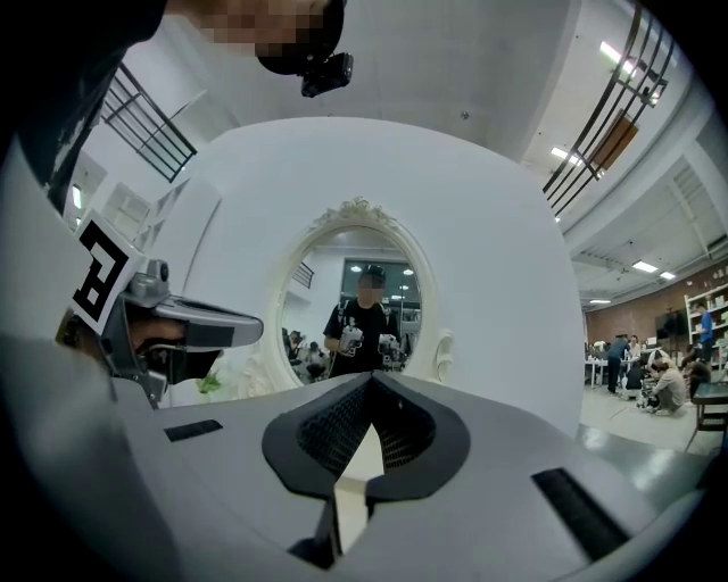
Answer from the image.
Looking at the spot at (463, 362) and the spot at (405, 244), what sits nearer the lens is the spot at (463, 362).
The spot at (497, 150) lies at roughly 28.5 inches from the camera.
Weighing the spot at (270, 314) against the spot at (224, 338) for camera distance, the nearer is the spot at (224, 338).
